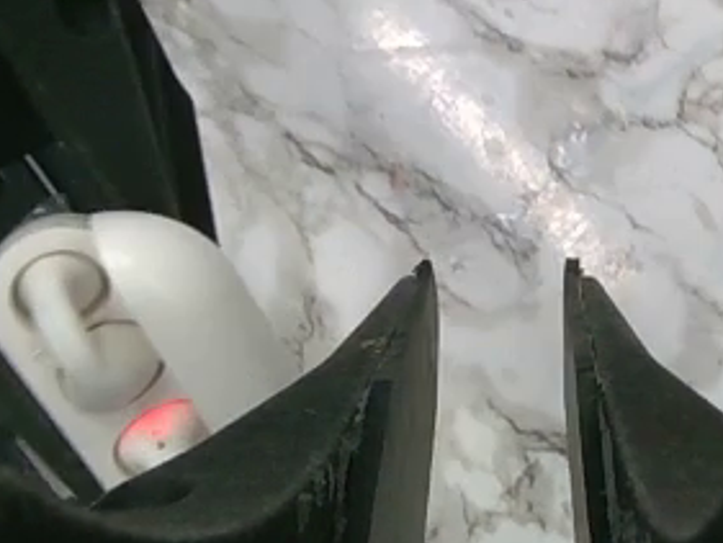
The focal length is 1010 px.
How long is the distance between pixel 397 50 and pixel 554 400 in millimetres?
173

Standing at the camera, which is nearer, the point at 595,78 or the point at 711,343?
the point at 711,343

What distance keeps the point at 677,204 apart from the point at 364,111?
146mm

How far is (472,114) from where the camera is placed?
17.67 inches

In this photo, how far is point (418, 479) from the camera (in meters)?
0.129

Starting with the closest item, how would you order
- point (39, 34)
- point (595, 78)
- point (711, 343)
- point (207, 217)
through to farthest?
point (39, 34)
point (207, 217)
point (711, 343)
point (595, 78)

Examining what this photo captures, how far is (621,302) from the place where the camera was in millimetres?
421

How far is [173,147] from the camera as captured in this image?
0.613 ft

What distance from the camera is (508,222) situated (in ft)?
1.433

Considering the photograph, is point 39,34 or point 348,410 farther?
point 39,34

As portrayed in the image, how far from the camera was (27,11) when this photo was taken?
0.161 meters

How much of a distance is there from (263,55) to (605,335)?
1.255ft

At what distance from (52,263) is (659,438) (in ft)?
0.368

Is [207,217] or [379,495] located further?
[207,217]

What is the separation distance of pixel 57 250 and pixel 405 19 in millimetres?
323

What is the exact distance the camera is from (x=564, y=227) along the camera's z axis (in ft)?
1.414

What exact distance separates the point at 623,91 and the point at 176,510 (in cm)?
39.6

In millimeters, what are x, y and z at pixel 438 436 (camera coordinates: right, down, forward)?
(33, 67, 427)

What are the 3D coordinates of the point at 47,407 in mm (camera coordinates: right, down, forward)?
(-49, 21, 175)

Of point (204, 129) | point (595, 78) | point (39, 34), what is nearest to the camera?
point (39, 34)

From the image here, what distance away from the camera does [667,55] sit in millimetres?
435

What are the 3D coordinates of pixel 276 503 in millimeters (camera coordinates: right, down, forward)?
(-6, 16, 74)

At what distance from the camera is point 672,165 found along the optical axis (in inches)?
16.75
